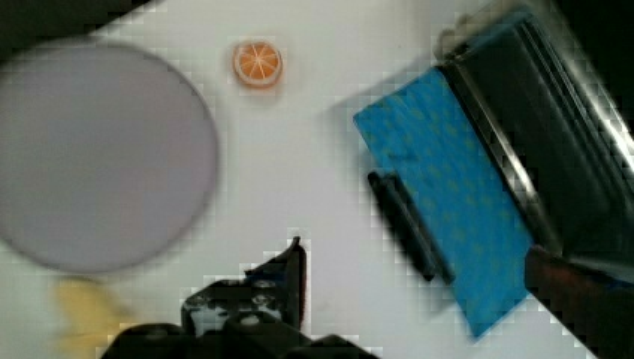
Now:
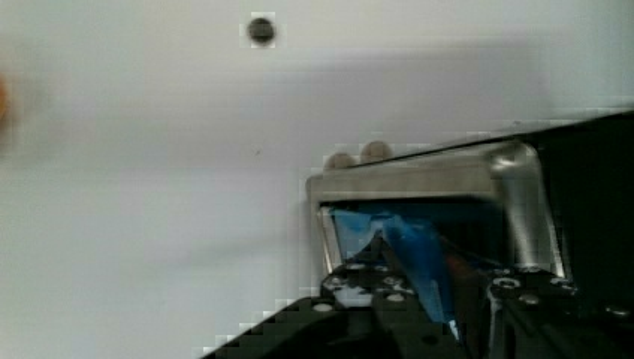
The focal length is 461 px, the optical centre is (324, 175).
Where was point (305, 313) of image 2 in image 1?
on the gripper
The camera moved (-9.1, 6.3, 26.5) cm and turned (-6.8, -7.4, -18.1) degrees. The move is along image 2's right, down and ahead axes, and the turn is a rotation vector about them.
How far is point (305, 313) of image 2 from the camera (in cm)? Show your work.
Match in image 1: it moves with the camera, so can't triangulate
Estimated depth ≈ 10.6 cm
